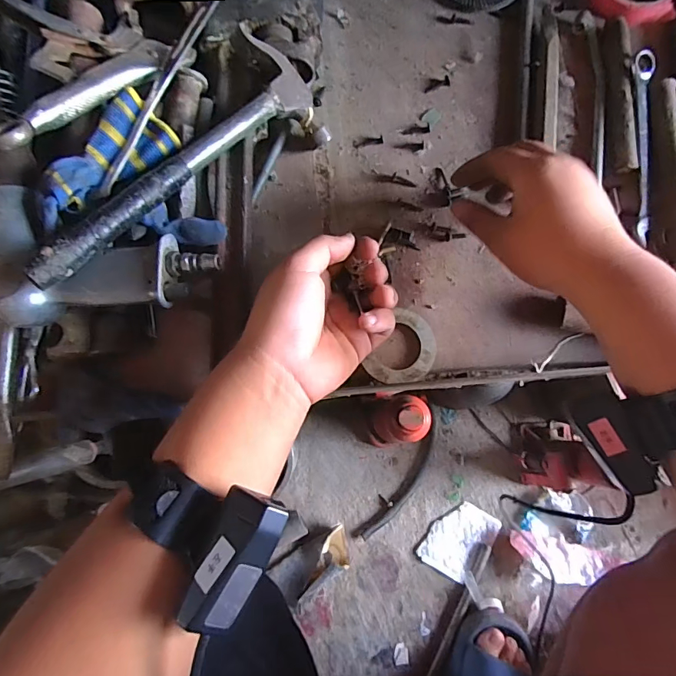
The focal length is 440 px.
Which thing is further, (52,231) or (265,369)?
(52,231)

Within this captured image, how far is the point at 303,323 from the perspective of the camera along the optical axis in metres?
0.29

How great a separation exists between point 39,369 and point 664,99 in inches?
25.03

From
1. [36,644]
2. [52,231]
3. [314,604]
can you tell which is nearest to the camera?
[36,644]

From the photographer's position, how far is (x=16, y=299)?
1.017 feet

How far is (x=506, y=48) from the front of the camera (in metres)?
0.47

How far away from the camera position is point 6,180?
0.33 m

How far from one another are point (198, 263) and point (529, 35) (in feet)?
1.44

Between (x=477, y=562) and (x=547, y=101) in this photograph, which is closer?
(x=547, y=101)

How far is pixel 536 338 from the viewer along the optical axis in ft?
1.31

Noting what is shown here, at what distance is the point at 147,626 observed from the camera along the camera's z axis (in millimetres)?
226

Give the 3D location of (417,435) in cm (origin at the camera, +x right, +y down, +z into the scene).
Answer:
(10.0, 12.3, 54.9)

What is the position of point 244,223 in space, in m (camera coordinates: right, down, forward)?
(-0.080, -0.098, 0.376)

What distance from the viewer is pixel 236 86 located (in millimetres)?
413

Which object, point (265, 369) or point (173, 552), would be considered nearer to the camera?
point (173, 552)

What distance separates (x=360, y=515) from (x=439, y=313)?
41.4 cm

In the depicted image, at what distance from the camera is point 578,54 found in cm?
47.6

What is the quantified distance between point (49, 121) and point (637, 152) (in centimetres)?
52.2

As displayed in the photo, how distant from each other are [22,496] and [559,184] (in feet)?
2.51

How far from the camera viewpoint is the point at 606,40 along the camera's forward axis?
0.47m

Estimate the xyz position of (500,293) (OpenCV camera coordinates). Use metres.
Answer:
(0.152, -0.041, 0.409)

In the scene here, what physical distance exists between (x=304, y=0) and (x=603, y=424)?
44.9cm

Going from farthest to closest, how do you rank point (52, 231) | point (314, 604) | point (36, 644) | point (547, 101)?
point (314, 604) → point (547, 101) → point (52, 231) → point (36, 644)
